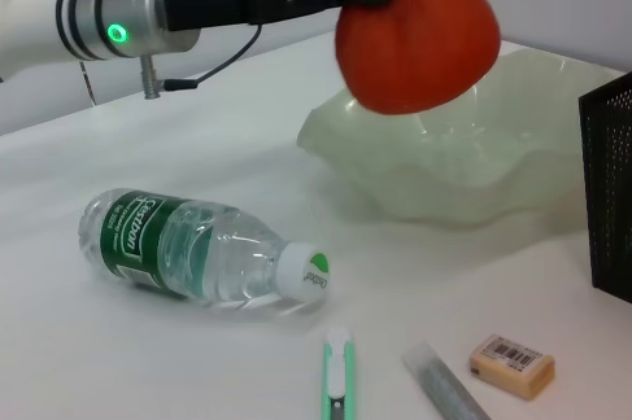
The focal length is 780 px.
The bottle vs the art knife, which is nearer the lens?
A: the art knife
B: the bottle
A
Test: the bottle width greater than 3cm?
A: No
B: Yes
B
